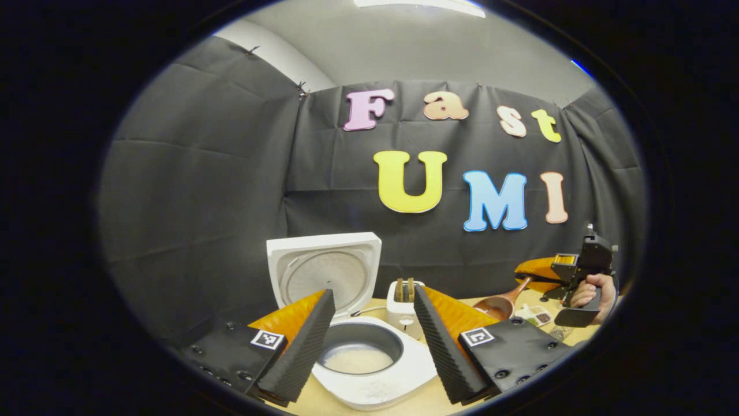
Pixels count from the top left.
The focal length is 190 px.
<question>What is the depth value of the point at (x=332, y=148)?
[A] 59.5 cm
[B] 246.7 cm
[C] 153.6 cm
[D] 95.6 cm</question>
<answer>[D] 95.6 cm</answer>
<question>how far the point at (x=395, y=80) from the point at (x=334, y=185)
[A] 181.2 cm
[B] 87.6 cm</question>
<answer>[B] 87.6 cm</answer>
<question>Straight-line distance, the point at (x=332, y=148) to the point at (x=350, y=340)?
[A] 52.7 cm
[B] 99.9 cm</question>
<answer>[B] 99.9 cm</answer>
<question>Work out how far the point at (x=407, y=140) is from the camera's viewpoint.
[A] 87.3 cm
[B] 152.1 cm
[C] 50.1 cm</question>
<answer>[A] 87.3 cm</answer>
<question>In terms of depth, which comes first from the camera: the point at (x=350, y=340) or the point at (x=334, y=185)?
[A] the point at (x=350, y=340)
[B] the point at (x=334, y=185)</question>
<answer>[A] the point at (x=350, y=340)</answer>
